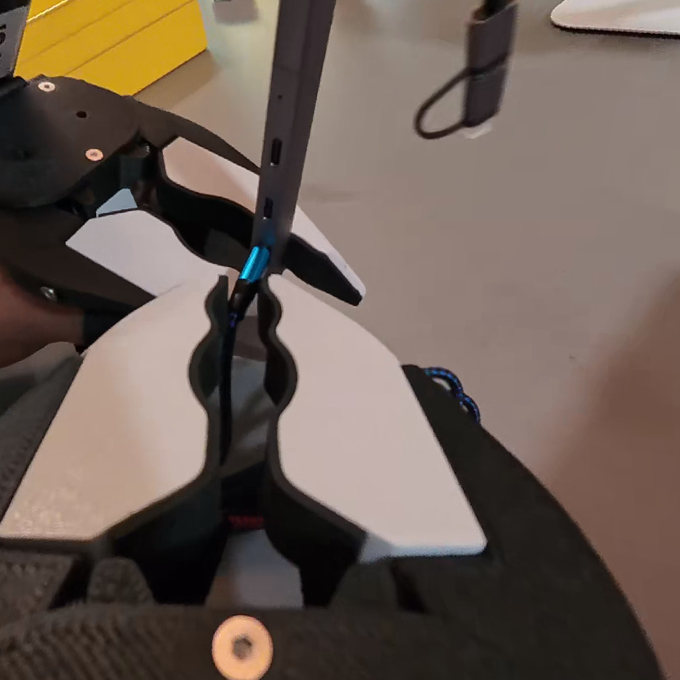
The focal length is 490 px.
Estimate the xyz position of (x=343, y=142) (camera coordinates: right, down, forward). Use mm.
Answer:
(0, -137, 339)

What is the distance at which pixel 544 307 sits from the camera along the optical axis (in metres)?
0.228

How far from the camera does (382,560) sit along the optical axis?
0.068 m

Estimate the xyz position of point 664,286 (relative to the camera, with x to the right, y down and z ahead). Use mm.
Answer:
(126, -23, 226)

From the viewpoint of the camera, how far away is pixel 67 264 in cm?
13.4

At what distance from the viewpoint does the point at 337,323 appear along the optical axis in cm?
11.0

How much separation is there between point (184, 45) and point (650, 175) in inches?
17.53

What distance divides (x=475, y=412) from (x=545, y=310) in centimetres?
5.9

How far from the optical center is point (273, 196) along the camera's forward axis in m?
0.132

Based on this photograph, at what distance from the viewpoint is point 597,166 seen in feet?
0.914

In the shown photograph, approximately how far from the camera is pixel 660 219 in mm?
248

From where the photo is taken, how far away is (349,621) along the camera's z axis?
0.056 metres

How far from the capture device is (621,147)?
0.284m

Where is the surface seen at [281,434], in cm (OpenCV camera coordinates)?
(-1.0, 1.5, 8.1)

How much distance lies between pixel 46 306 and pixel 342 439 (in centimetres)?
14.1
